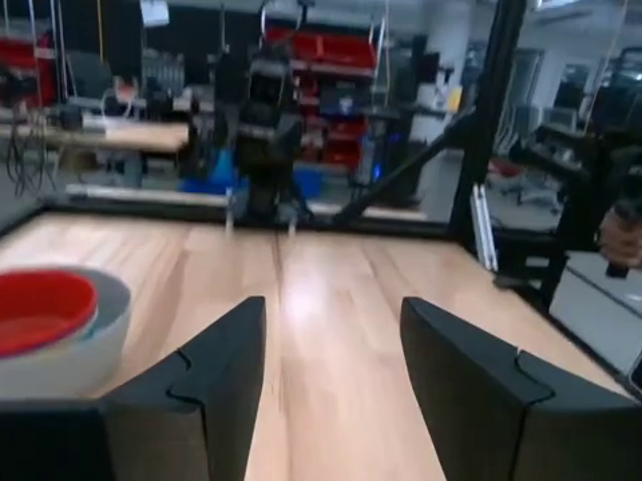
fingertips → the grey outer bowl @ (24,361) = 26cm
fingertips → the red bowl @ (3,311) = 37cm
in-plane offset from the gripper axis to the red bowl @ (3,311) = left by 26cm / down by 12cm
